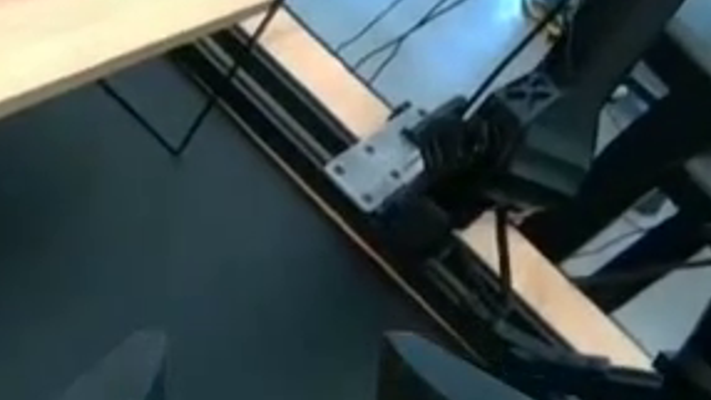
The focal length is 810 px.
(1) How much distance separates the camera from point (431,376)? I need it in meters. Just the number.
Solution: 0.090
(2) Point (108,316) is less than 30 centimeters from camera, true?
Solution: nope
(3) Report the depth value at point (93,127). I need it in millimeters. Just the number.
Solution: 561
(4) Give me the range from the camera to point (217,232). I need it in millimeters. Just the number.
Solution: 567
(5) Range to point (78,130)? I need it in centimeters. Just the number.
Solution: 55.0
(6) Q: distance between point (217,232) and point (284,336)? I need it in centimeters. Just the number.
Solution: 8.9
